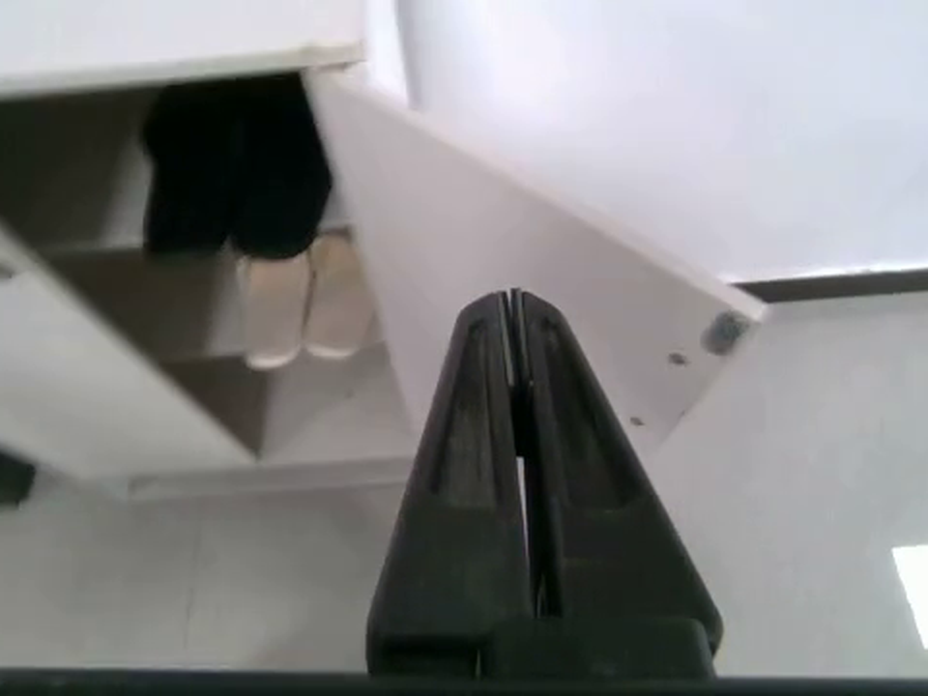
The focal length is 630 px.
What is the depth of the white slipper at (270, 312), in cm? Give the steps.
Actual size ≈ 8.4 cm
Endpoints: (245, 315), (305, 309)
Size in the image = √((305 − 245)² + (315 − 309)²) = 60 px
Depth = focal length × actual size / size in the image = 630 × 8.4 / 60 = 88.2 cm
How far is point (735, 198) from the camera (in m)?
0.966
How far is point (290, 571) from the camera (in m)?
1.104
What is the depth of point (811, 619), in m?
0.949
